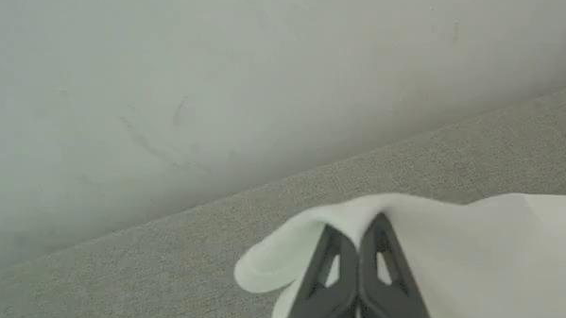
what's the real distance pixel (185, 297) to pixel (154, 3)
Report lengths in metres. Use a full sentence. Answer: As the crow flies, pixel (185, 297) to pixel (154, 3) is 0.17 m.
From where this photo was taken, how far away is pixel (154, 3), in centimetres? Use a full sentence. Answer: The camera is separated from pixel (154, 3) by 30 cm.
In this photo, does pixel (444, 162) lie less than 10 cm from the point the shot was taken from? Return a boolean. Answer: False
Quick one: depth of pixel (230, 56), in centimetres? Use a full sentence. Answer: The range from the camera to pixel (230, 56) is 33 cm.
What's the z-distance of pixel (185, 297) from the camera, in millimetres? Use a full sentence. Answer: Pixel (185, 297) sits 258 mm from the camera.
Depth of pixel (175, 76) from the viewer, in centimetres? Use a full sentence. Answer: The z-distance from the camera to pixel (175, 76) is 34 cm.
